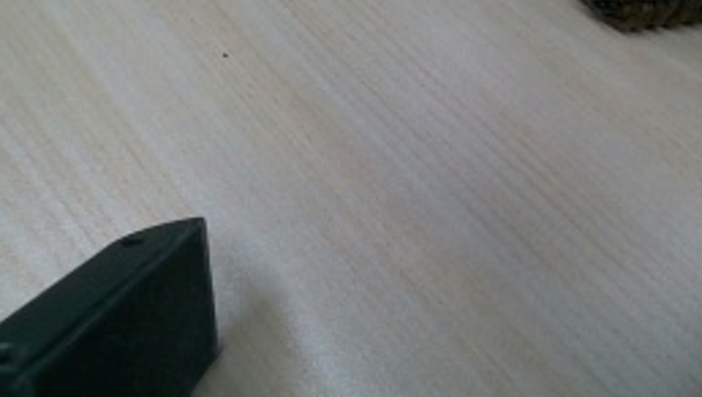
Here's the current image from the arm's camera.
<question>Judging from the image, how far is the point at 126,20 from the point at 344,72?
Options: 1.0 inches | 0.5 inches | 4.1 inches | 2.0 inches</question>
<answer>2.0 inches</answer>
<question>What's the distance to the point at 474,17 from the camera position?
Options: 4.9 inches | 2.3 inches | 1.0 inches</question>
<answer>4.9 inches</answer>
<question>Is it the point at 140,338 or the point at 126,20 that's farther from the camera?
Options: the point at 126,20 | the point at 140,338</question>
<answer>the point at 126,20</answer>
<question>What is the depth value of the point at 515,72?
Options: 7.3 inches | 2.9 inches | 1.9 inches | 4.6 inches</question>
<answer>4.6 inches</answer>
<question>Estimate the distance between the camera and the point at 695,145.
Options: 2.4 inches | 7.1 inches | 4.1 inches</question>
<answer>4.1 inches</answer>
<question>I need the actual distance from the point at 695,145 to the point at 140,338, not the on-screen one.
Options: 3.9 inches | 12.7 inches | 7.0 inches</question>
<answer>3.9 inches</answer>
<question>Need depth of the point at 344,72 from the camera.
Options: 1.4 inches | 0.7 inches | 4.8 inches | 2.6 inches</question>
<answer>4.8 inches</answer>
<question>Not the pixel distance, the real one: how far is the point at 474,17 from the point at 515,72? Give it in inches.</question>
<answer>0.7 inches</answer>
